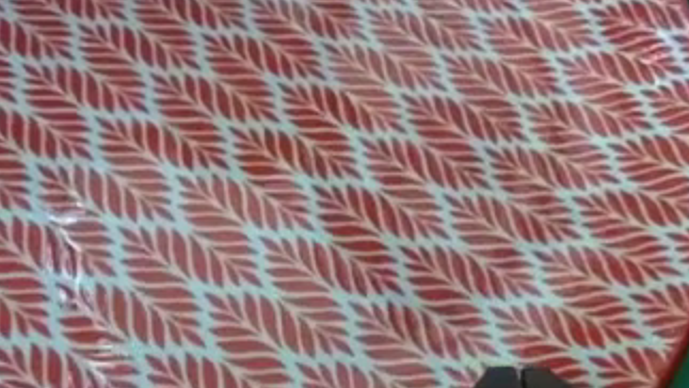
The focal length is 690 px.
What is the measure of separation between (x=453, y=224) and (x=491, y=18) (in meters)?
0.049

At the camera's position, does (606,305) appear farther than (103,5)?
No

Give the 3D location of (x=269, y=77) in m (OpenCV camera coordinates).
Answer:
(-0.015, -0.024, 0.151)

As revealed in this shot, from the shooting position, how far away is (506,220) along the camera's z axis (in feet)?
0.421

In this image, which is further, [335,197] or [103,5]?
[103,5]

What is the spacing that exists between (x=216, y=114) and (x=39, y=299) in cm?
4.8

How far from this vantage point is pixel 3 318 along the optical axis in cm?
13.0

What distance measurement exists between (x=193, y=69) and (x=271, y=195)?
3.5cm

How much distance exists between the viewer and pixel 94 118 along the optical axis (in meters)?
0.149

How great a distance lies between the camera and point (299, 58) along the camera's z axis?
0.502 ft

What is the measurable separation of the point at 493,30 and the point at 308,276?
0.216ft

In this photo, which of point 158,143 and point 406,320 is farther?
point 158,143

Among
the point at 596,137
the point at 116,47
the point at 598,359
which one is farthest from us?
the point at 116,47

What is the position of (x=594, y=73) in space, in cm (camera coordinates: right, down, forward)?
(5.1, -2.5, 13.9)

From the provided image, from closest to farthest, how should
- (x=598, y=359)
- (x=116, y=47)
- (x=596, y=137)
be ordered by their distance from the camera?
(x=598, y=359) → (x=596, y=137) → (x=116, y=47)

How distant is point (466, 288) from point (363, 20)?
0.213ft

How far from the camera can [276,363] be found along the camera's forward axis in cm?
12.1

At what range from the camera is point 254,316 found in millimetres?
126

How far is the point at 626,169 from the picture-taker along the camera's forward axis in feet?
0.420

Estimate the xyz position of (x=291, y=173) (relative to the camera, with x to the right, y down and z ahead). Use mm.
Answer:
(-10, -4, 140)

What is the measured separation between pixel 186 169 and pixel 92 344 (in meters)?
0.037

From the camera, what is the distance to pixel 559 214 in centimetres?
12.7

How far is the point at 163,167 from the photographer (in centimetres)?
14.3
